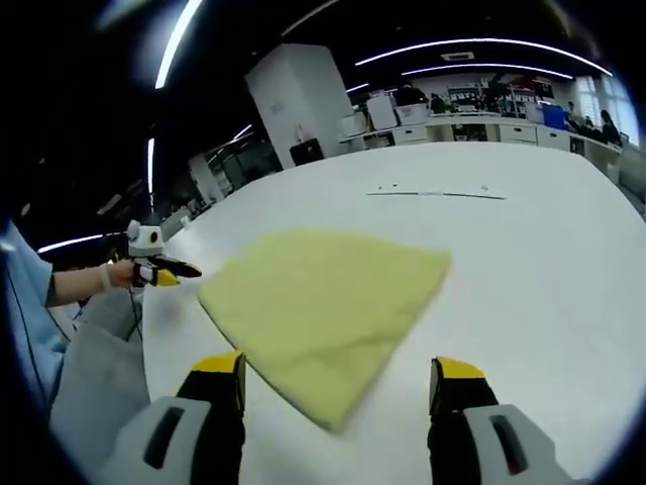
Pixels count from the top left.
From where the picture was taken, point [365, 130] is about 229 centimeters away.
Subtracting the depth of point [327, 269] from that of point [469, 169] gives 15 centimeters.
Along the camera's viewing axis, point [305, 225] is 42 centimeters out.
Point [317, 356] sits 17 centimeters from the camera.
The depth of point [191, 227] is 113 centimeters.
Measured point to point, point [288, 311] and point [317, 356] are 7 centimeters apart.
